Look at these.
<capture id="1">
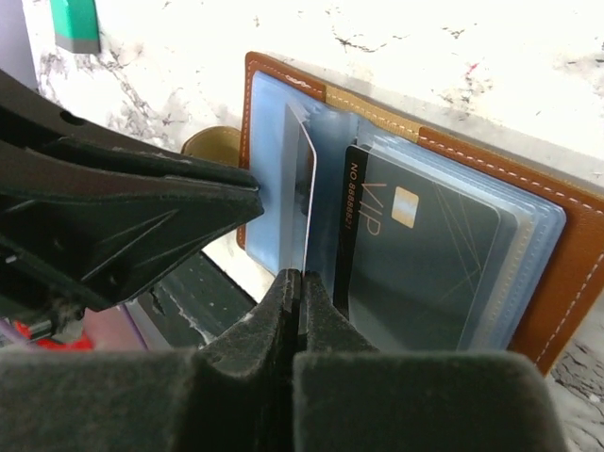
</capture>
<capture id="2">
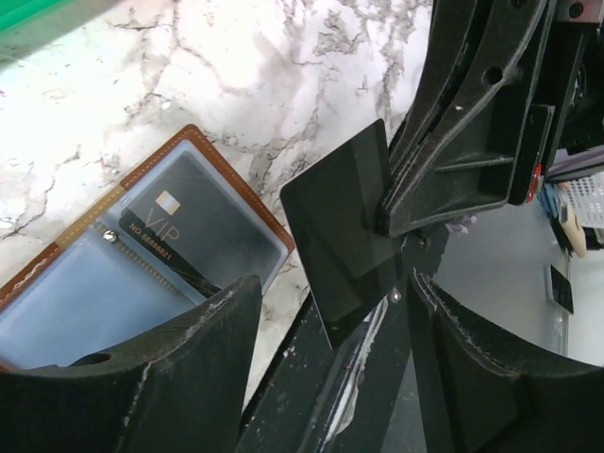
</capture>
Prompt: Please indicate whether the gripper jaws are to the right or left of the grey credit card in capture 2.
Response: right

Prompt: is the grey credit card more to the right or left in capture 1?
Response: right

